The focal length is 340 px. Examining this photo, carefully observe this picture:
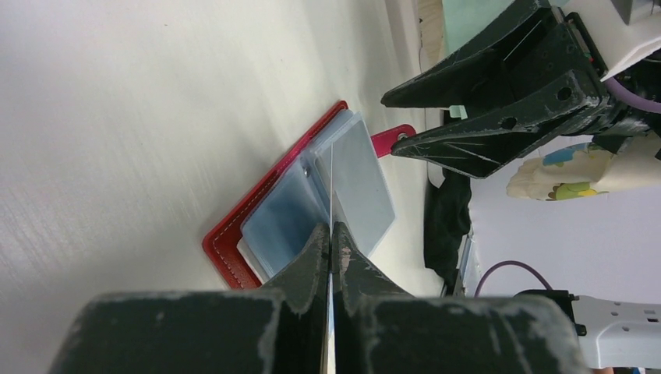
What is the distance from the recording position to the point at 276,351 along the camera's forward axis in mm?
34

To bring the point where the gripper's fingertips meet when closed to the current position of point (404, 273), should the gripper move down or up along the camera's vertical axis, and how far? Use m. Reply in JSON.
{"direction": "down", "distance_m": 0.068}

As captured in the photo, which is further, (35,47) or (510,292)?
(510,292)

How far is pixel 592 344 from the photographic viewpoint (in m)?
0.34

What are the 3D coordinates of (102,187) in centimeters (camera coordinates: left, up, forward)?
(7.6, 0.0, 10.8)

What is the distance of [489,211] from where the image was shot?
27.29 inches

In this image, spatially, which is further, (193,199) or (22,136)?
(193,199)

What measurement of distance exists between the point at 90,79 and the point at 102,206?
0.04 metres

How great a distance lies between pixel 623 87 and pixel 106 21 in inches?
11.80

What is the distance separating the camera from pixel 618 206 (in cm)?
58.3

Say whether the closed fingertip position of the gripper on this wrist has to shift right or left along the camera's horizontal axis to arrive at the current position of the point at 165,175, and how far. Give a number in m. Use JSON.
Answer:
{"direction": "left", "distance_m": 0.063}

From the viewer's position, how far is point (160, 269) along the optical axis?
122 mm

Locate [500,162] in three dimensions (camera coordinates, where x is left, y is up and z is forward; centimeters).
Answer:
(-12.2, 1.9, 24.7)

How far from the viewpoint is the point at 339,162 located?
0.698 ft

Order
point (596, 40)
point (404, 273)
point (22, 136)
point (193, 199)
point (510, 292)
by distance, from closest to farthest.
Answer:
point (22, 136), point (193, 199), point (596, 40), point (404, 273), point (510, 292)

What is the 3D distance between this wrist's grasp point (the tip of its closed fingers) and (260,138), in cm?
6.3

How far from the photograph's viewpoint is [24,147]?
92 millimetres

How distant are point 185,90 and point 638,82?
293 millimetres

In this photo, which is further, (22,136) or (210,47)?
(210,47)

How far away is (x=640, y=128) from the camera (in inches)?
10.17

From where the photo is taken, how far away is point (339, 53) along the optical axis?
0.849 ft

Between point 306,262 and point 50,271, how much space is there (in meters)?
0.07

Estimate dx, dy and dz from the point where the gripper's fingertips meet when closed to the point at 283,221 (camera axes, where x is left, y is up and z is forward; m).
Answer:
(0.025, 0.001, 0.023)

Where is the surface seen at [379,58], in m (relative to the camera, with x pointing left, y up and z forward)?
(-0.044, 0.128, 0.331)

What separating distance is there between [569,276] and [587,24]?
2.072ft

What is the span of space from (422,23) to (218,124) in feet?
1.33

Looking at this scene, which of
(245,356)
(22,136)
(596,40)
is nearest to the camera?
(245,356)
